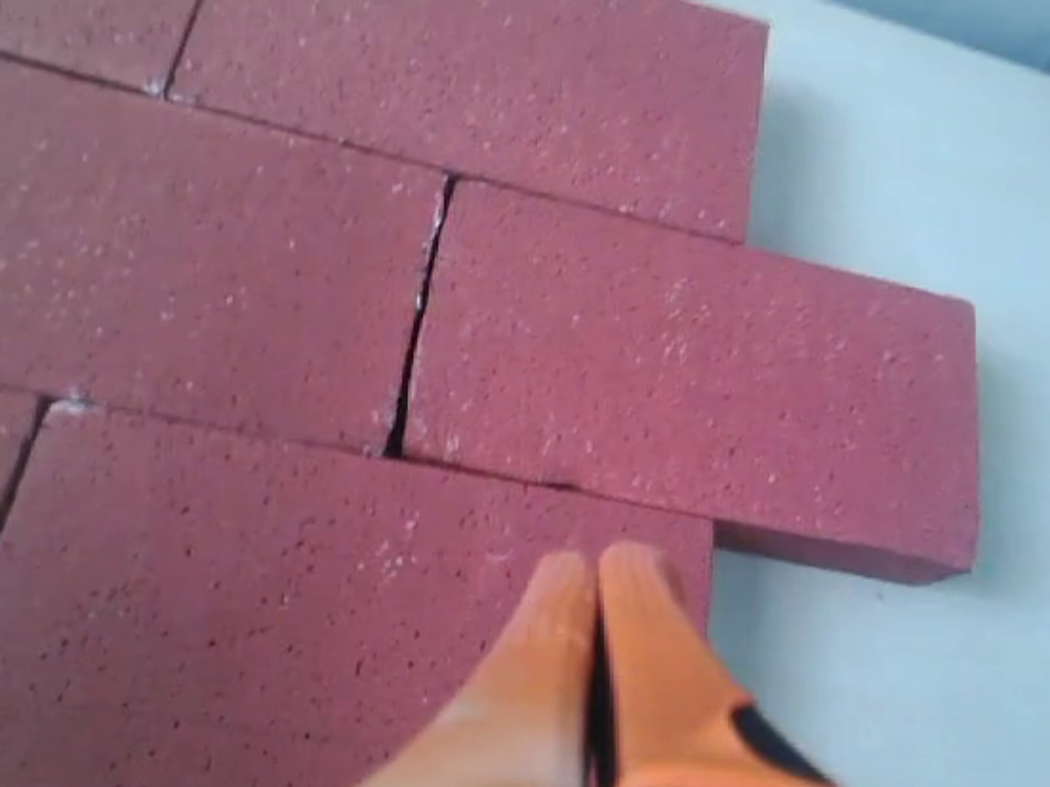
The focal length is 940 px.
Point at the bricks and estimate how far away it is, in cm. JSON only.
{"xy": [667, 363], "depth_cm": 37.4}
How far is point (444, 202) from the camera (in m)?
0.377
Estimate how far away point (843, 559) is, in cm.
39.1
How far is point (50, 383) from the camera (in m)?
0.320
